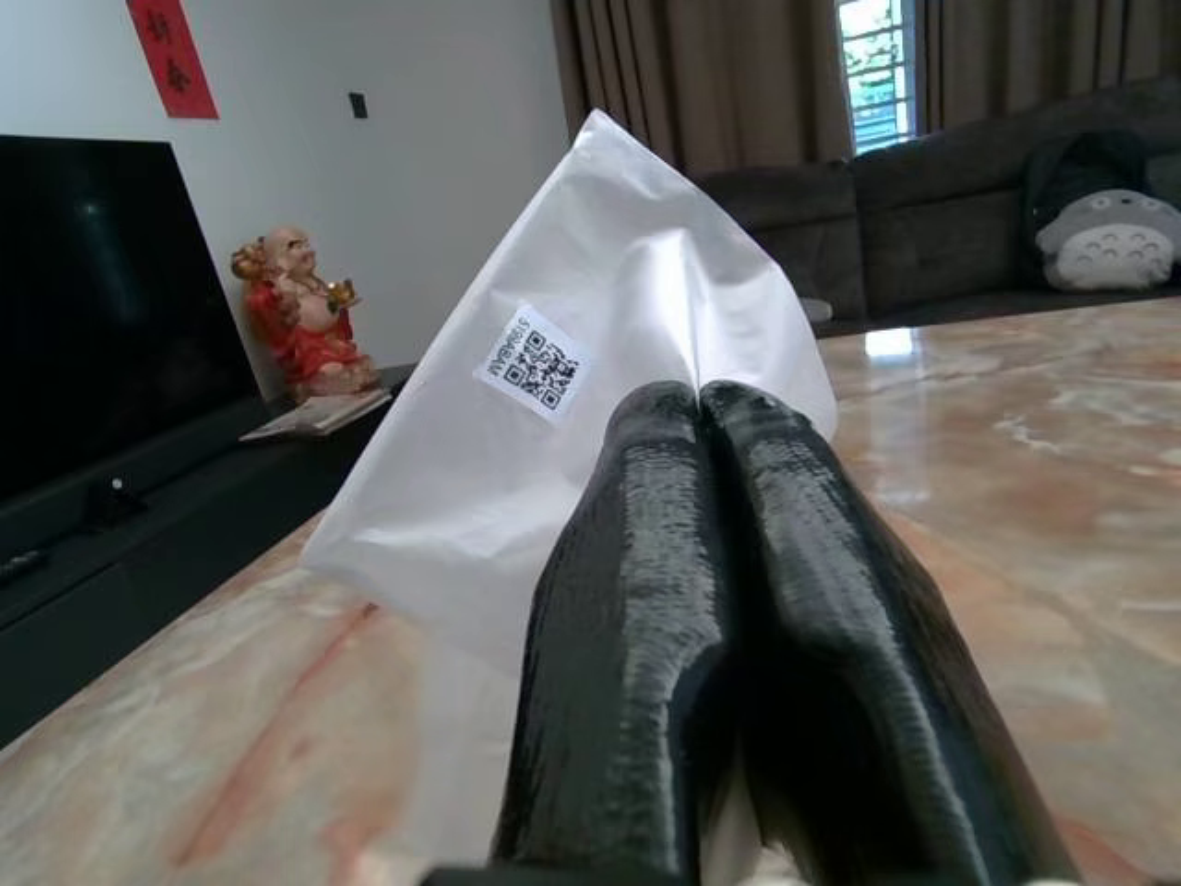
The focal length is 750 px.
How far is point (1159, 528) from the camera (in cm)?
35.8
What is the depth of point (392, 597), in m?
0.110
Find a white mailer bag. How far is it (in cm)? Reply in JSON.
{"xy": [620, 285], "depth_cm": 13.5}
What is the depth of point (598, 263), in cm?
13.6
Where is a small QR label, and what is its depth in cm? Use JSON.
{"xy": [536, 364], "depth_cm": 12.6}
